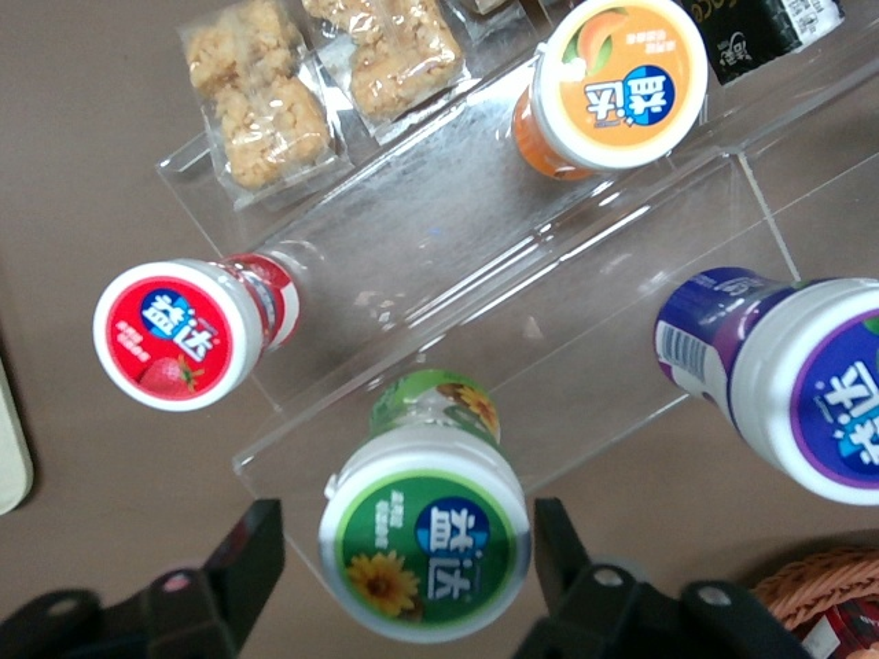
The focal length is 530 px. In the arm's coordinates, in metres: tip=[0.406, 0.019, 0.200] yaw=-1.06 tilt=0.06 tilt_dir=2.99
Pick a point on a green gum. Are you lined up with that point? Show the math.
Green gum: at (427, 545)
Where the gripper would land: (412, 512)
Gap right in the picture ≈ 0.006 m
Gap up in the picture ≈ 0.004 m
Picture right, in the arm's axes = (cos(yaw), sin(yaw)) = (cos(-1.06), sin(-1.06)) = (0.489, -0.872)
Picture up, in the arm's axes = (-sin(yaw), cos(yaw)) = (0.872, 0.489)
Move = gap right · picture right + gap up · picture up = 0.006 · (0.489, -0.872) + 0.004 · (0.872, 0.489) = (0.006, -0.003) m
New position = tip + move = (0.406, 0.019) + (0.006, -0.003) = (0.412, 0.016) m
Length of the move = √(0.006² + (-0.003)²) = 0.007 m
Lined up (within 0.02 m)? 0.007 < 0.02, so yes
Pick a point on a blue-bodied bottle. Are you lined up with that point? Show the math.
Blue-bodied bottle: at (791, 378)
Where the gripper would land: (412, 512)
Gap right in the picture ≈ 0.093 m
Gap up in the picture ≈ 0.045 m
Picture right, in the arm's axes = (cos(yaw), sin(yaw)) = (cos(-1.06), sin(-1.06)) = (0.489, -0.872)
Picture up, in the arm's axes = (-sin(yaw), cos(yaw)) = (0.872, 0.489)
Move = gap right · picture right + gap up · picture up = 0.093 · (0.489, -0.872) + 0.045 · (0.872, 0.489) = (0.085, -0.059) m
New position = tip + move = (0.406, 0.019) + (0.085, -0.059) = (0.491, -0.040) m
Length of the move = √(0.085² + (-0.059)²) = 0.103 m
Lined up (within 0.02 m)? 0.103 ≥ 0.02, so no
